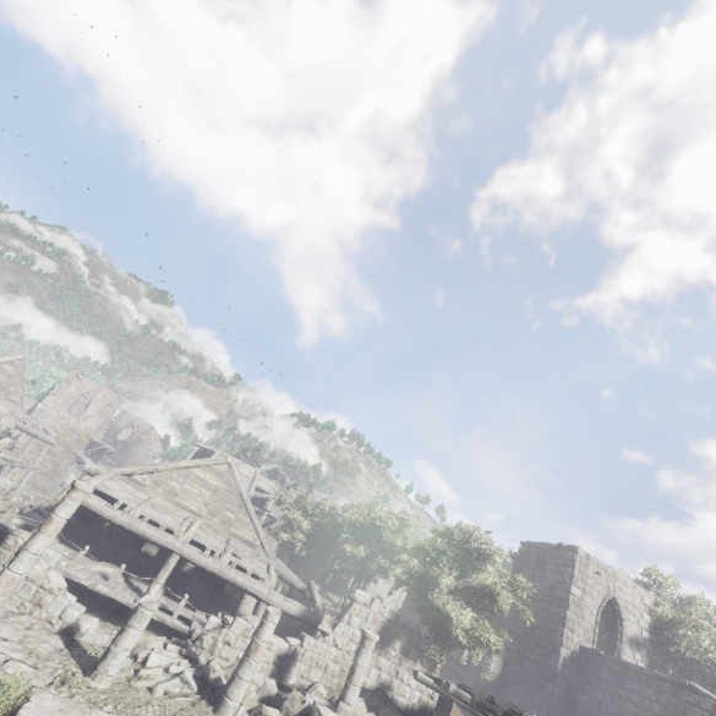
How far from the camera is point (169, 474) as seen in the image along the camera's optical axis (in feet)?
61.6

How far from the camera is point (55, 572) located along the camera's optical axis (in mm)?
12671

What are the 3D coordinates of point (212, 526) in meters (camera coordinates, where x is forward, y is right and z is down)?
(18.50, -6.97, 8.13)

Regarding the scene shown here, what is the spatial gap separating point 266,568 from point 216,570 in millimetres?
2795

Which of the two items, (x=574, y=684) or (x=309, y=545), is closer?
(x=574, y=684)

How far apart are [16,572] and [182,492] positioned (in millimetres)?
8612

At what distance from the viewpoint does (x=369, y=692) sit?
14395 millimetres

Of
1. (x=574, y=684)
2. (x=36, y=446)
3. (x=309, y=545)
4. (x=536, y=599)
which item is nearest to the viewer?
(x=574, y=684)

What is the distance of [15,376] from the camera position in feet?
94.5

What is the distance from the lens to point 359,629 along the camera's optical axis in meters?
15.3

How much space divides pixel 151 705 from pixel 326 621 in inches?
270

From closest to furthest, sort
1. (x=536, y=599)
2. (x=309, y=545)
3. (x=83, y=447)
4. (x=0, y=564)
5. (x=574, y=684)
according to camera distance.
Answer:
(x=0, y=564)
(x=574, y=684)
(x=536, y=599)
(x=309, y=545)
(x=83, y=447)

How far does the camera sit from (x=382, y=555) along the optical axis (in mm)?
28144

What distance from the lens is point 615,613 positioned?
2164 centimetres

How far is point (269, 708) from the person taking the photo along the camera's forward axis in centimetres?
1108

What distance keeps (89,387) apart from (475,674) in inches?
1774

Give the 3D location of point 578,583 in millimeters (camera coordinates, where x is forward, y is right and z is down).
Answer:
(21121, 11881, 12243)

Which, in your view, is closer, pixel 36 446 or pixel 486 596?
pixel 486 596

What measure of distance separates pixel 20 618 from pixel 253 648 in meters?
7.04

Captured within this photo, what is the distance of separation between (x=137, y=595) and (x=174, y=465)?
556 centimetres

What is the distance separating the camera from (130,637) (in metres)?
10.6

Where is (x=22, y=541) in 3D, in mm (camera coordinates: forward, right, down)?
(12350, -10767, 5934)
